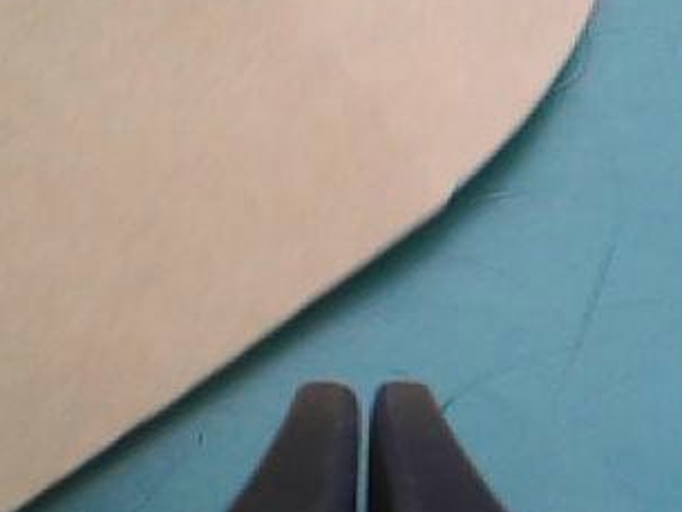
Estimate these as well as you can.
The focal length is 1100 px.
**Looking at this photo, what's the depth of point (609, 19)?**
0.221m

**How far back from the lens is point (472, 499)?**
0.094m

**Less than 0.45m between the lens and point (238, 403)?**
Yep

